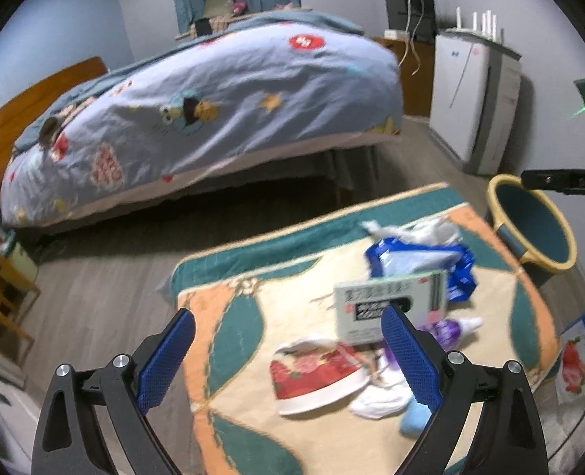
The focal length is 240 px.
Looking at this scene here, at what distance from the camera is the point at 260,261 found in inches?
13.20

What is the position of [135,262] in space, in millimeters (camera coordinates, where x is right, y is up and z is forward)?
(-528, -82, 683)

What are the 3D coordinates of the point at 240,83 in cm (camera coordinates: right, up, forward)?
(-11.0, 33.2, 43.2)

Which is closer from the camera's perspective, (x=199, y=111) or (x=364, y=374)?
(x=364, y=374)

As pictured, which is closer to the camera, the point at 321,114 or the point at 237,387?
the point at 237,387

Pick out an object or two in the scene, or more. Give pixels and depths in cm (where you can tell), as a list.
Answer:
- purple tube (449, 329): 20.2 cm
- blue patterned quilt (195, 114): 47.1 cm
- blue wrapper (417, 262): 25.2 cm
- yellow-rimmed teal bin (534, 227)
- patterned table cover (242, 336): 26.8 cm
- white air purifier (475, 99)

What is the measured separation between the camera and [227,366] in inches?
9.54

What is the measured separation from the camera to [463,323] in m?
0.21

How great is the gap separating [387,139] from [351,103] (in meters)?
0.10

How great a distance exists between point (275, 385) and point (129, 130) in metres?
0.67

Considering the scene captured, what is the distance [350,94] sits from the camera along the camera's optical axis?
393 millimetres

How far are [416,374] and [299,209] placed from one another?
2.276ft

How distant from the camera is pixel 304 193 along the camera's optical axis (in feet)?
2.62

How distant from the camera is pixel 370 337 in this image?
0.23 metres

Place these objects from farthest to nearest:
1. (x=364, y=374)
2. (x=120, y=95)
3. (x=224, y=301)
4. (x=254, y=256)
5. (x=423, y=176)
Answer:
(x=423, y=176)
(x=120, y=95)
(x=254, y=256)
(x=224, y=301)
(x=364, y=374)

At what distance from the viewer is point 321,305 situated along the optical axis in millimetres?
287

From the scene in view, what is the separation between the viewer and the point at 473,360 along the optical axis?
0.652ft

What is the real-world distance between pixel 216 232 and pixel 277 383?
58.4 cm
